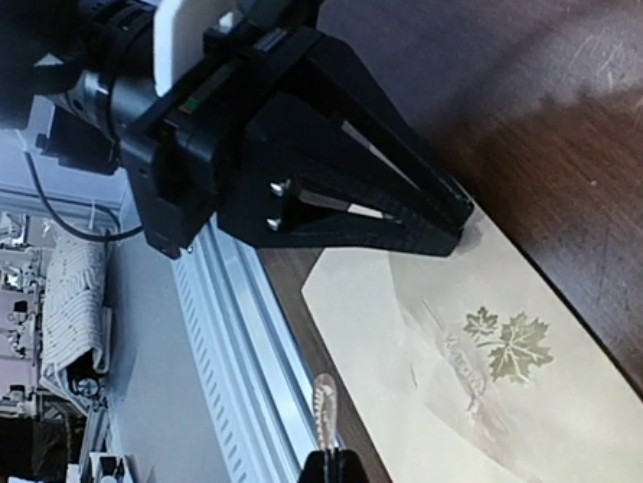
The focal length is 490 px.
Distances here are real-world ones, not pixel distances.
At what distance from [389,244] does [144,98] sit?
0.100m

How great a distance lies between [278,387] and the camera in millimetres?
285

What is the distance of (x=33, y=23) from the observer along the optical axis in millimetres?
127

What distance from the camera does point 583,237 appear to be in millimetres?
143

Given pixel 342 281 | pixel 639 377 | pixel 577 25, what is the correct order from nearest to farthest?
1. pixel 639 377
2. pixel 577 25
3. pixel 342 281

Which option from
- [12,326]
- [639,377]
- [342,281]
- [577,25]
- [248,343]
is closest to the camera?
[639,377]

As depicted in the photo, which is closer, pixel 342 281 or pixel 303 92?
pixel 303 92

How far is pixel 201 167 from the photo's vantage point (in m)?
0.134

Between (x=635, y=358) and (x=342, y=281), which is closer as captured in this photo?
(x=635, y=358)

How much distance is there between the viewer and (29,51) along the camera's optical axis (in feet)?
0.446

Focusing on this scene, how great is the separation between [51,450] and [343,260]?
9.475 ft

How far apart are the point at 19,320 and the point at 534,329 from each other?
426.5cm

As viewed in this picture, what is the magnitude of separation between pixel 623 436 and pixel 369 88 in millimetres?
138

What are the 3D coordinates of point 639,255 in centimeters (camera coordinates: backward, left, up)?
(-12.6, -9.5, -0.6)

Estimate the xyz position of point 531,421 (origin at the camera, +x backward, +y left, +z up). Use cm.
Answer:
(-14.9, -7.1, -6.2)

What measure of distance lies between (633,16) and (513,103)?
57mm

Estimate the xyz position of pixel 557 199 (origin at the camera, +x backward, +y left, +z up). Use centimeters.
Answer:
(-15.2, -7.9, 1.3)

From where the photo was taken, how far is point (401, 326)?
0.681 ft

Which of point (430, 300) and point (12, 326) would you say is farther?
point (12, 326)

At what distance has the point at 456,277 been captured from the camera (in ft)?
0.608

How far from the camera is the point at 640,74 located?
126 millimetres

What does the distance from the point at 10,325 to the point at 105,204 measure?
11.467 feet

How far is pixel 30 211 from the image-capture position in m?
0.672
